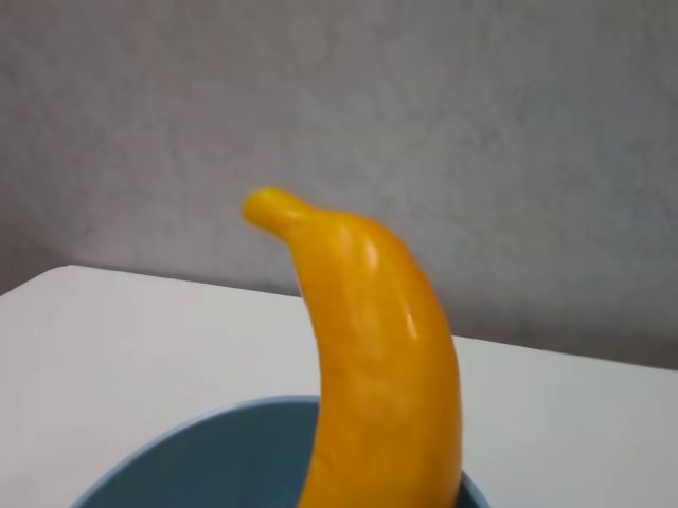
Order the spot at (499,56) and the spot at (161,249) by distance to the camera: which is closest?
Answer:
Closer: the spot at (499,56)
Pick the nearer of the spot at (82,92) and the spot at (591,206).
Answer:
Should be the spot at (591,206).
At what distance from the camera does the spot at (234,197) appear (cm)? Roughly is fine.
Answer:
About 66cm.
